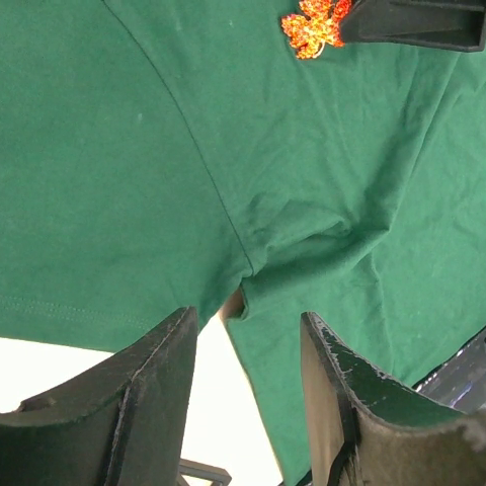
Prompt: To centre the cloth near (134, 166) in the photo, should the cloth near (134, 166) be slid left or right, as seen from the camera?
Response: Right.

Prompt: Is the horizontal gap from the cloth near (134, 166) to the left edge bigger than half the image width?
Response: No.

